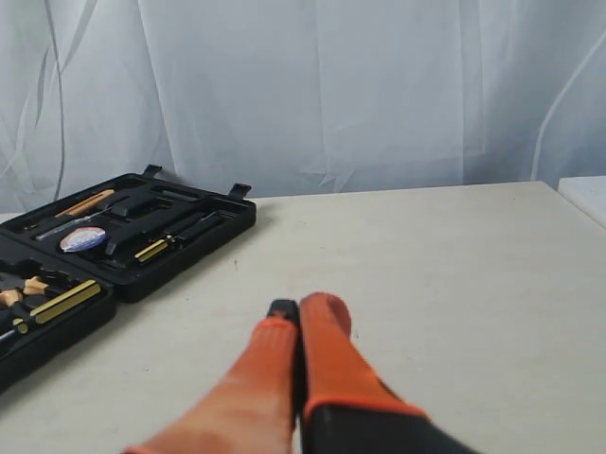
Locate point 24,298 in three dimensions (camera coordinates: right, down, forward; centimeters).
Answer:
(-26.9, 9.1, 45.6)

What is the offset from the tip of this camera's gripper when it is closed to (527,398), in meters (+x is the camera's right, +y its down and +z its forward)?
(0.164, 0.108, 0.221)

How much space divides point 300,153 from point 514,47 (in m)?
0.329

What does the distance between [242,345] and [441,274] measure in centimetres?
21.6

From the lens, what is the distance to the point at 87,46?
67.3 cm

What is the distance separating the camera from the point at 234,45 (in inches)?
26.00

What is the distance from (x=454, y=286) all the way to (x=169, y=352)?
0.277 meters

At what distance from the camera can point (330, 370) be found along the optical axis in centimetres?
8.2

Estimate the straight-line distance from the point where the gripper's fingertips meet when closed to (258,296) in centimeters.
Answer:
36.0

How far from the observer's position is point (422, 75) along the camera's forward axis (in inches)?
25.87

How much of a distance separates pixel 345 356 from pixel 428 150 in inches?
25.71

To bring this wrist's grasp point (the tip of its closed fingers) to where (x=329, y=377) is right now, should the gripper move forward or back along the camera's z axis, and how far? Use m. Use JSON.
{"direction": "back", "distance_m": 0.040}

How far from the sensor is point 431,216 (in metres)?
0.601

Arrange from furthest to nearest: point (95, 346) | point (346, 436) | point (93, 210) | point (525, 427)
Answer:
point (93, 210) > point (95, 346) > point (525, 427) > point (346, 436)

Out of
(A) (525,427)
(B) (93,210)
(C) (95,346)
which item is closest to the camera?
(A) (525,427)

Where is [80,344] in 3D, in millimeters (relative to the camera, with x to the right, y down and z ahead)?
(-200, 127, 426)

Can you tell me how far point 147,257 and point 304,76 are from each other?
336mm

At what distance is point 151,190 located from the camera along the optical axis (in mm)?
666

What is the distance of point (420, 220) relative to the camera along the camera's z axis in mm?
592

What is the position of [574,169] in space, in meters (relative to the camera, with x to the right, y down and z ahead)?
(0.407, -0.053, 0.703)

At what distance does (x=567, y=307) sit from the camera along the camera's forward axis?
42.5 centimetres

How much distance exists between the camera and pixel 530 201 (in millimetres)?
616

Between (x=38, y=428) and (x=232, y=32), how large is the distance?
0.517m

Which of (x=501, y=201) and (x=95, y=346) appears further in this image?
(x=501, y=201)

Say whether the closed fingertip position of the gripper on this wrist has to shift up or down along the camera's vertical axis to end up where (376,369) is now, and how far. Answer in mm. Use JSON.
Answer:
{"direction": "down", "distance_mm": 100}

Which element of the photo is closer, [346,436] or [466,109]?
[346,436]

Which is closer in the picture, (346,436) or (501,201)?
(346,436)
